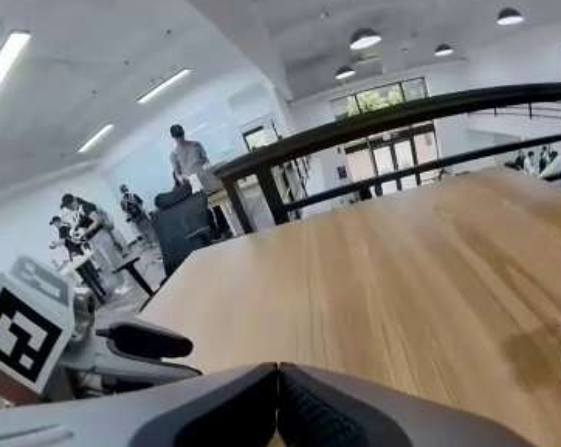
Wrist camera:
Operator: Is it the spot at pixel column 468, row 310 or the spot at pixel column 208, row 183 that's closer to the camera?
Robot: the spot at pixel column 468, row 310
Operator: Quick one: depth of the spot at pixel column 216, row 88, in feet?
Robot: 15.7 feet
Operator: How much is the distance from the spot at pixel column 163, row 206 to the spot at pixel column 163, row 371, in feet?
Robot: 5.9 feet
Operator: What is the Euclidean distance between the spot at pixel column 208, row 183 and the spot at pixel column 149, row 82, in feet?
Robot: 12.9 feet
